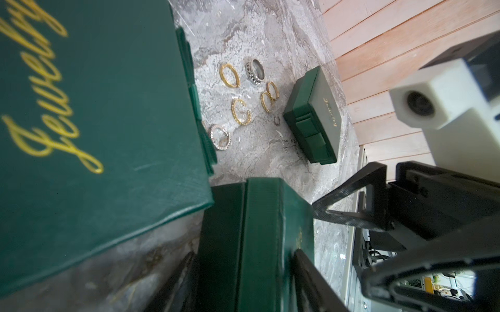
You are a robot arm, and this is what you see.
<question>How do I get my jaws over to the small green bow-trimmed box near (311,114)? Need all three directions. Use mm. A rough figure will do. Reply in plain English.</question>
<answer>69 millimetres to the right, 45 millimetres up and 119 millimetres forward to reach the small green bow-trimmed box near (311,114).</answer>
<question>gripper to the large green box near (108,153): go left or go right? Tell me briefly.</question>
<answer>Left, as far as I can tell.</answer>
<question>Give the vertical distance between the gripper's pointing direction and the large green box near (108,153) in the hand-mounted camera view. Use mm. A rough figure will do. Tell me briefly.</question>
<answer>Just 67 millimetres up.</answer>
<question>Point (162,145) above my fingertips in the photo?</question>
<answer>Yes.</answer>
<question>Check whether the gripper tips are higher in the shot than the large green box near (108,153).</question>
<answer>No.</answer>
